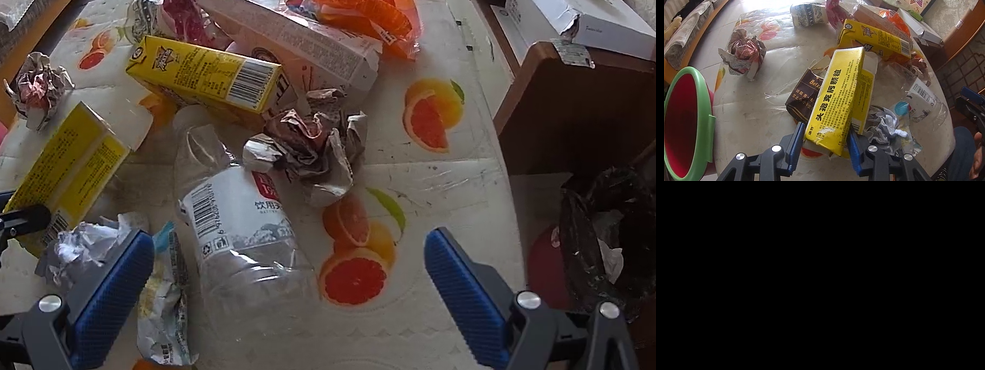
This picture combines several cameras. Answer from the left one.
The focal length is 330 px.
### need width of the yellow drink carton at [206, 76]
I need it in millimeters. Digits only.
39

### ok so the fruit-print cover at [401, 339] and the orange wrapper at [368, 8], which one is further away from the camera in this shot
orange wrapper

